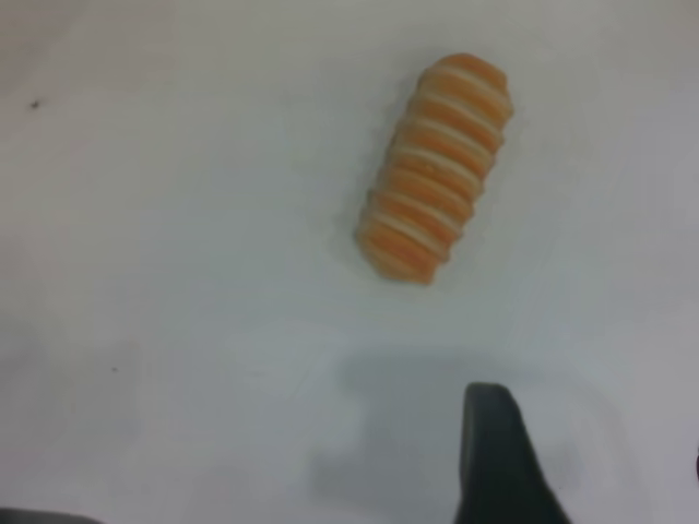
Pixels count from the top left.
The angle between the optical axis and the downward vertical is 10°.
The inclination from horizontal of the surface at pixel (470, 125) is 10°.
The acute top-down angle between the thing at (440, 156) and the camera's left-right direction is 67°.
